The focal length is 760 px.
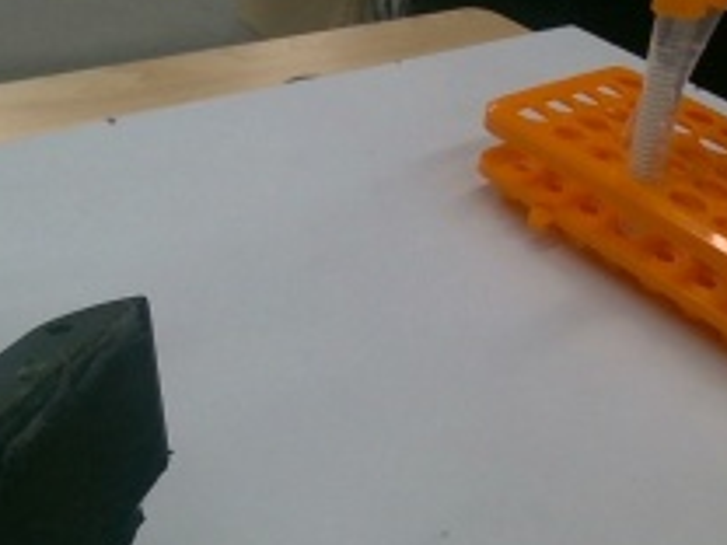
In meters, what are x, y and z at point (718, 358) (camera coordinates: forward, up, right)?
(0.311, -0.037, 0.154)

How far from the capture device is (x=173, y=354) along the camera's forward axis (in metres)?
0.282

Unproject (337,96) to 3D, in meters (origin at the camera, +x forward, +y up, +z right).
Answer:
(0.468, 0.106, -0.014)

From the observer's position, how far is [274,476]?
24.3 cm

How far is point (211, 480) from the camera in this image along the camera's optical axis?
9.45 inches

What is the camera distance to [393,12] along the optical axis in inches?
76.47

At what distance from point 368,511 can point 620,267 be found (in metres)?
0.182

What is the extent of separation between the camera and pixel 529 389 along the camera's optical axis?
0.286m

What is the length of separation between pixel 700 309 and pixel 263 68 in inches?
13.63

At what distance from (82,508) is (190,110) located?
0.381m

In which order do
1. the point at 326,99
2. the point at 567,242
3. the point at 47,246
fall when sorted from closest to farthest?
the point at 47,246, the point at 567,242, the point at 326,99

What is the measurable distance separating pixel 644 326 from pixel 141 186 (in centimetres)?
23.8

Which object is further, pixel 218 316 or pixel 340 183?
pixel 340 183

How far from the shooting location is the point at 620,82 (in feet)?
1.377

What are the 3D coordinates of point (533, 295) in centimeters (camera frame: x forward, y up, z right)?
(33.3, -1.0, 7.6)

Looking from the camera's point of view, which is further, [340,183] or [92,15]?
[92,15]

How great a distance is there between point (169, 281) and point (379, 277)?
86 millimetres

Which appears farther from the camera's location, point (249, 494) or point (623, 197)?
point (623, 197)

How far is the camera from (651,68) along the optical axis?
0.301 metres

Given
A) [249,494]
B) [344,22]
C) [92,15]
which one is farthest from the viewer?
[92,15]

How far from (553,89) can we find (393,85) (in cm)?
12.5

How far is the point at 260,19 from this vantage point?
2.233 meters

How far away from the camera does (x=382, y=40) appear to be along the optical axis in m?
0.607
